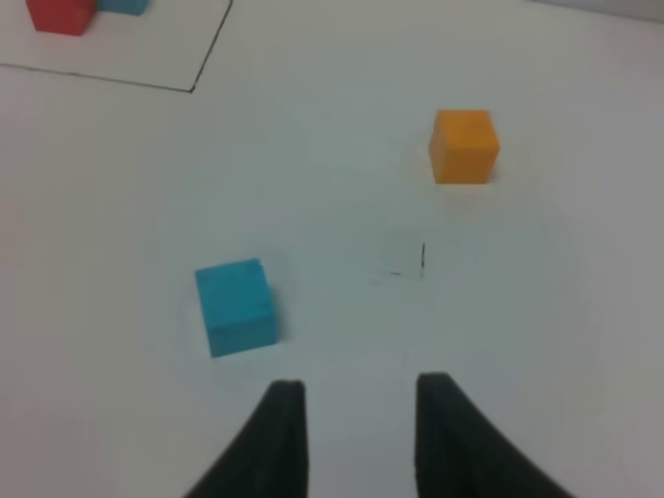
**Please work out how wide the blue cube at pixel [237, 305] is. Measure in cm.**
4.2 cm.

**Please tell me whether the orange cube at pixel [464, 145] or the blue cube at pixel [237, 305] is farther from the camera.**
The orange cube.

